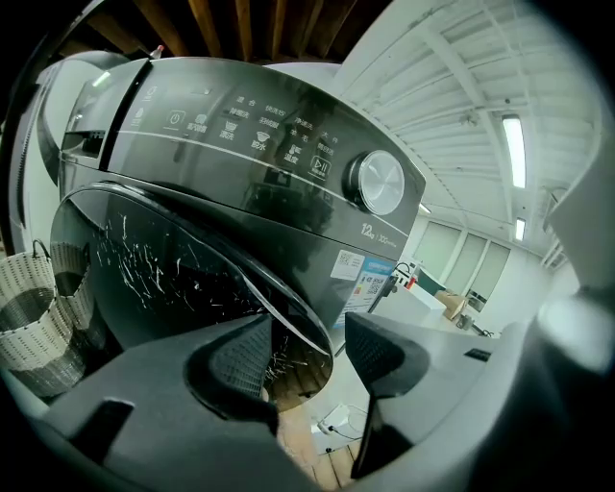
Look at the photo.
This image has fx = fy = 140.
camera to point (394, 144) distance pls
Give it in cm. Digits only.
14.7
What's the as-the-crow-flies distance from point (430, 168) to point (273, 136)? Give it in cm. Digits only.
452.7
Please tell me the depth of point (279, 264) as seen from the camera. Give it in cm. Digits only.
15.0
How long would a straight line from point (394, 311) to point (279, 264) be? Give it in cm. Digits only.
238.8
